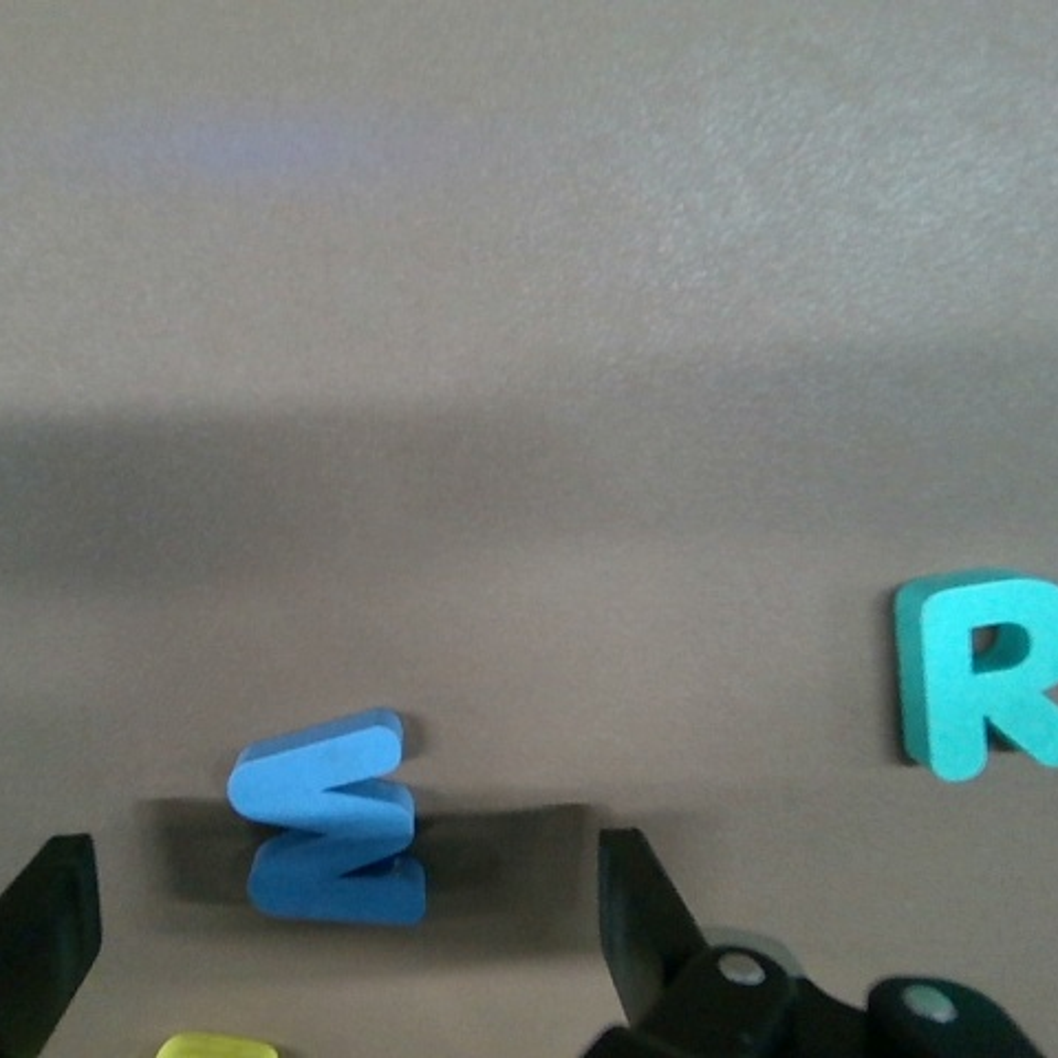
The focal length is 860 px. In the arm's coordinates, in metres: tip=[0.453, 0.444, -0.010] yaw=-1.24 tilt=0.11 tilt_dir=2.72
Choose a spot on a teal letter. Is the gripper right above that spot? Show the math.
Teal letter: pixel (962, 693)
Spot straight below the gripper: (349, 843)
Error right in the picture ≈ 0.103 m
Error up in the picture ≈ 0.036 m
Picture right, in the arm's axes = (cos(yaw), sin(yaw)) = (cos(-1.24), sin(-1.24)) = (0.325, -0.946)
Picture up, in the arm's axes = (-sin(yaw), cos(yaw)) = (0.946, 0.325)
Move = error right · picture right + error up · picture up = 0.103 · (0.325, -0.946) + 0.036 · (0.946, 0.325) = (0.068, -0.086) m
Goal = tip + move = (0.453, 0.444) + (0.068, -0.086) = (0.521, 0.358) m
Length of the move = √(0.068² + (-0.086)²) = 0.110 m
Lined up (within 0.02 m)? 0.110 ≥ 0.02, so no
